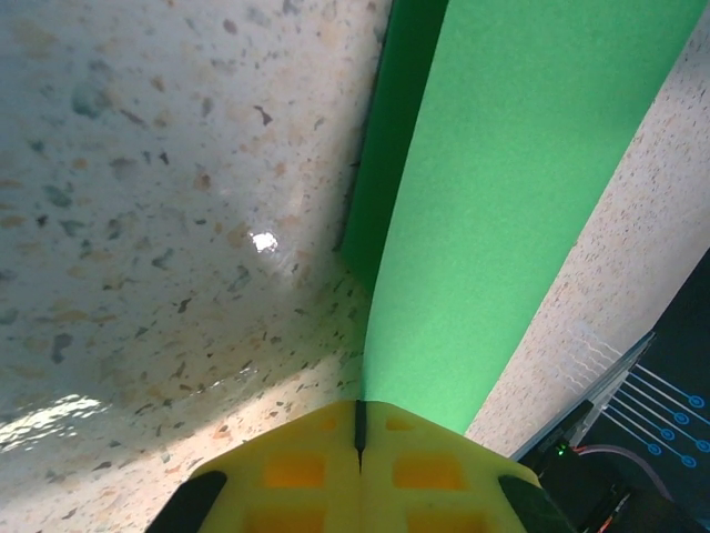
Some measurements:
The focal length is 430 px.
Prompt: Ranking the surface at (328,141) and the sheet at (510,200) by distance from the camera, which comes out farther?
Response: sheet at (510,200)

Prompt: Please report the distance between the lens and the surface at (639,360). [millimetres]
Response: 653

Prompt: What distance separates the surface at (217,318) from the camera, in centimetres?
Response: 7.5

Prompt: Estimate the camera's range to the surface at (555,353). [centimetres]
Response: 26.5

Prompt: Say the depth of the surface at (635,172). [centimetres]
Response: 18.3

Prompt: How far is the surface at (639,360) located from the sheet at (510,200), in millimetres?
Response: 682

